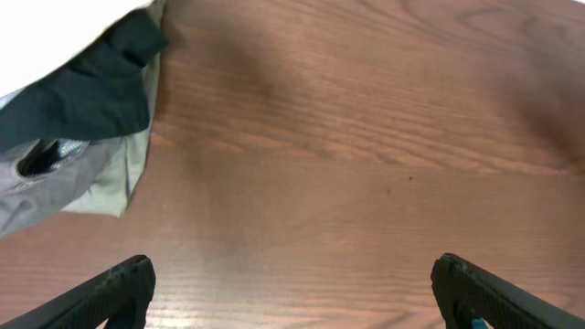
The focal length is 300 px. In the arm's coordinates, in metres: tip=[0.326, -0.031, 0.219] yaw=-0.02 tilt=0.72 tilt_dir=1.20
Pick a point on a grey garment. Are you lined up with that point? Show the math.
Grey garment: pixel (29, 205)
Where the gripper would land if it went straight down: (227, 240)
Offset right in the picture ≈ -0.148 m
Offset up in the picture ≈ 0.027 m
Picture right, in the arm's axes = (cos(yaw), sin(yaw)) = (cos(-0.02), sin(-0.02)) = (1.000, -0.020)
Picture up, in the arm's axes = (-sin(yaw), cos(yaw)) = (0.020, 1.000)
Move = offset right × picture right + offset up × picture up = -0.148 × (1.000, -0.020) + 0.027 × (0.020, 1.000) = (-0.147, 0.030) m
New position = tip + move = (0.326, -0.031) + (-0.147, 0.030) = (0.179, -0.001) m
Length of the move = √((-0.147)² + 0.030²) = 0.150 m
Lined up (within 0.02 m)? 0.150 ≥ 0.02, so no
